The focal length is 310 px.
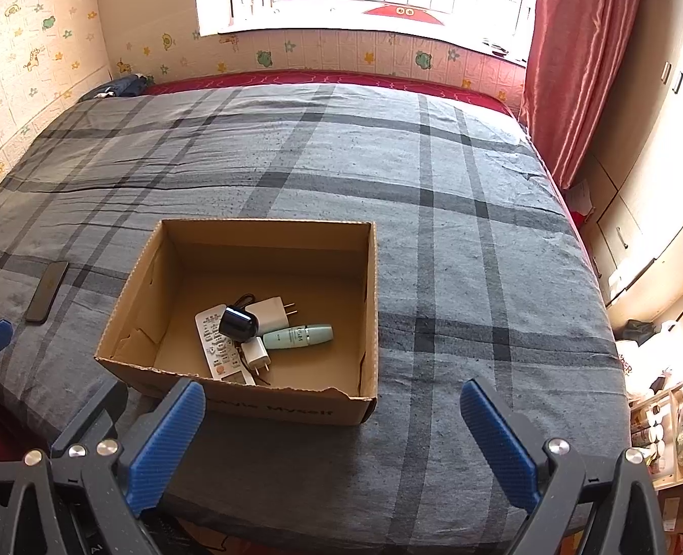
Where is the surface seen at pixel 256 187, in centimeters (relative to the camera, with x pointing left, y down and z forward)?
(16.9, -18.0, 59.2)

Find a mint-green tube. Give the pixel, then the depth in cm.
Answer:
(297, 336), 37.6 cm

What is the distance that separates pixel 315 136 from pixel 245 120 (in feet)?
0.764

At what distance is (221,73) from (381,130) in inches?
40.72

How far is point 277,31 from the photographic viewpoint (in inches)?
40.76

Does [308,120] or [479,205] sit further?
[308,120]

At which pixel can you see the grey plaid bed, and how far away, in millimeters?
(467,243), 515 millimeters

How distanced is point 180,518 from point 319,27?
5.087ft

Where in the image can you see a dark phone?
[47, 291]

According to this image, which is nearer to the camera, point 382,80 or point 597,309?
point 597,309

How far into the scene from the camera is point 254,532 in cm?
25.3

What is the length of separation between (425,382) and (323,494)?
18.4 centimetres

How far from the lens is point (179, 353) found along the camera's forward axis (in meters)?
0.381

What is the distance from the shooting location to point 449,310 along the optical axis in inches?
16.92

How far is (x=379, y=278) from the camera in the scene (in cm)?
46.6

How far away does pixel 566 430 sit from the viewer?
0.304 m

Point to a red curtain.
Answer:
[579, 40]

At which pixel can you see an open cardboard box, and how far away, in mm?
(138,289), 334 mm

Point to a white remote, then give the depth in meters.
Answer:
(214, 342), 0.368 meters

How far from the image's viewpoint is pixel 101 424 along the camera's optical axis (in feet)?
0.228

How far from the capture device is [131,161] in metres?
0.688

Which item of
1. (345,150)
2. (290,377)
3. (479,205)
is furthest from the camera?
(345,150)

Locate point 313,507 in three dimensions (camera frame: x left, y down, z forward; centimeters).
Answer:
(3.0, 24.9, 27.3)
